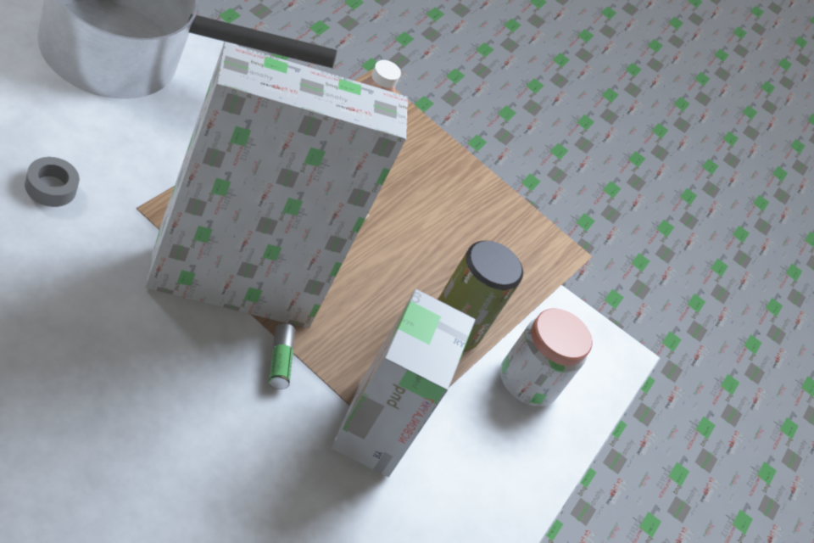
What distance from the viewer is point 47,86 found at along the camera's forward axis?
4.974 feet

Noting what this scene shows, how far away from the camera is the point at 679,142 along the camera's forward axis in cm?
334.3

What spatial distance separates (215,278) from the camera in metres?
1.372

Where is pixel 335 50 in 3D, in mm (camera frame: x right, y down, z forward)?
(-82, -253, 1538)

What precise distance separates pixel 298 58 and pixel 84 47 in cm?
24.0

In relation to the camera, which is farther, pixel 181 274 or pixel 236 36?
pixel 236 36

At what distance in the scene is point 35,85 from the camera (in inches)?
59.50

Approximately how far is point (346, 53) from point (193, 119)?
61.71 inches

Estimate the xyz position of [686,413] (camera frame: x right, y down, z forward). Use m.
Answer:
(0.576, 0.293, 2.764)

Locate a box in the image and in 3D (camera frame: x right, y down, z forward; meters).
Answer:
(404, 383), at (-0.003, 0.104, 1.245)

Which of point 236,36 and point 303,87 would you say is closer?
point 303,87

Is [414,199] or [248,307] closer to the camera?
[248,307]

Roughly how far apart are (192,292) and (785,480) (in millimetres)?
1733

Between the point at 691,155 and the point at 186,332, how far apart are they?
2.191 m

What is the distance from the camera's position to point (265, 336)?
1406mm

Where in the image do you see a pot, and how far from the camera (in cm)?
(142,58), 150.4 cm

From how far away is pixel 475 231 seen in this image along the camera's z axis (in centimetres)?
161.6

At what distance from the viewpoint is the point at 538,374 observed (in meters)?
1.432

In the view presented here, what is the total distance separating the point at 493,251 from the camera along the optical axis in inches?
56.15
